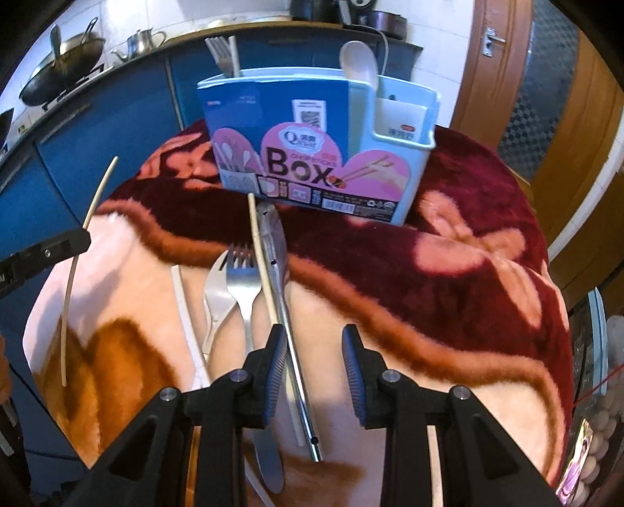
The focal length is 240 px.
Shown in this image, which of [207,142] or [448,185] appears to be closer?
[448,185]

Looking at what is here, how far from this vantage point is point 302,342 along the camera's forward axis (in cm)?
13.5

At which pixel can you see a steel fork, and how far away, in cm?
(244, 289), 15.0 cm

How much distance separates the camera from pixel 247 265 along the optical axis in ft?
0.53

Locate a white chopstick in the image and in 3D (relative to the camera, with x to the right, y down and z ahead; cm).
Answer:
(185, 308), at (-8.6, 2.6, 14.4)

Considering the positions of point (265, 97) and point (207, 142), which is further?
point (207, 142)

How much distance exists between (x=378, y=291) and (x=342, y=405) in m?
0.08

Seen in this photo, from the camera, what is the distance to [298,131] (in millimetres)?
140

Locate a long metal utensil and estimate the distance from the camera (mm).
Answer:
(283,296), 145 mm

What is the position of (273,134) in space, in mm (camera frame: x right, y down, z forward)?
(-27, -95, 146)

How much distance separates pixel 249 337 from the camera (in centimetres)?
13.6

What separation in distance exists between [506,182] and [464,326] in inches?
10.55

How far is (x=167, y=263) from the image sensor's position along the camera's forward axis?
16.6cm

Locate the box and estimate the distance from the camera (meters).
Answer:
(312,156), 0.155 meters

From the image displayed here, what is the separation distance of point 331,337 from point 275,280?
0.164 feet

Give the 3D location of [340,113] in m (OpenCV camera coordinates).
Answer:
(0.017, -0.095, 0.121)

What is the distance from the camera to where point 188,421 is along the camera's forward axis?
0.208 feet

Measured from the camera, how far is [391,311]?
5.76 inches

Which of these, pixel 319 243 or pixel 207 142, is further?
pixel 207 142

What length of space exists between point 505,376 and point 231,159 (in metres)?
0.28

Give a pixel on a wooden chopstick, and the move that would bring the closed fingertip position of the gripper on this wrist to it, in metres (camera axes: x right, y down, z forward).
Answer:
(261,265), offset (-0.035, -0.040, 0.027)

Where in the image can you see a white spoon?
[359,62]

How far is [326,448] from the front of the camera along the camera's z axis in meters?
0.10
